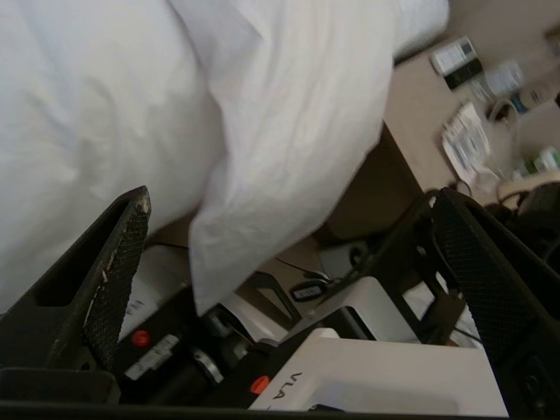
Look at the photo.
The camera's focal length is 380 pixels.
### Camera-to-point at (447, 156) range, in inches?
32.7

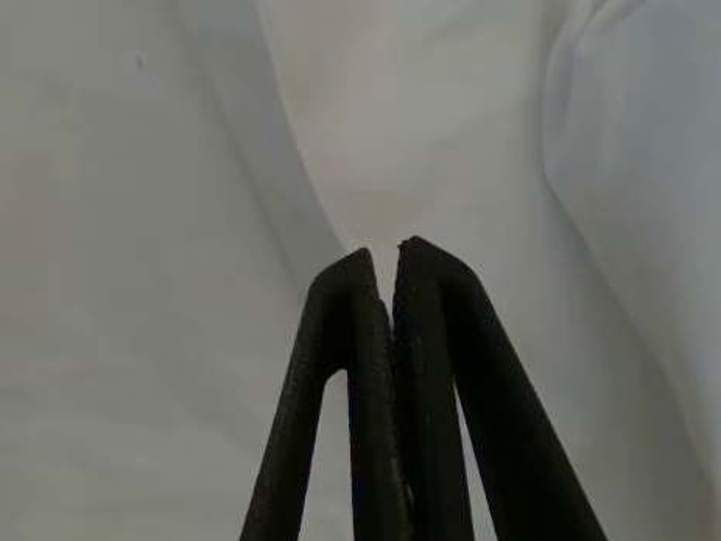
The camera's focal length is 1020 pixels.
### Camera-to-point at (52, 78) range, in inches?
6.4

